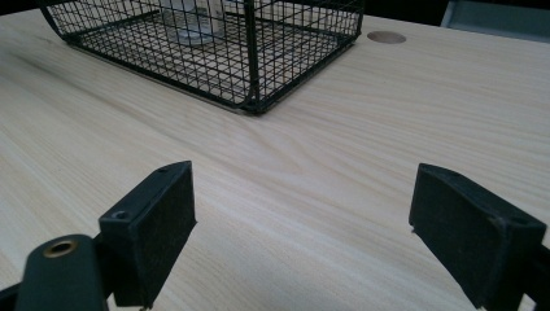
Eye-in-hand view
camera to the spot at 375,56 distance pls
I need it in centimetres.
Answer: 31.9 centimetres
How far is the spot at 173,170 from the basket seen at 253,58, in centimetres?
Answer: 13.6 centimetres
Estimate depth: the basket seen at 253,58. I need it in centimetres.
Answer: 19.2 centimetres
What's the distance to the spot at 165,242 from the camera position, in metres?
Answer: 0.069 metres
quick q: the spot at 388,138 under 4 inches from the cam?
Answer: no
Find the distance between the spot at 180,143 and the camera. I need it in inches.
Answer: 8.2 inches
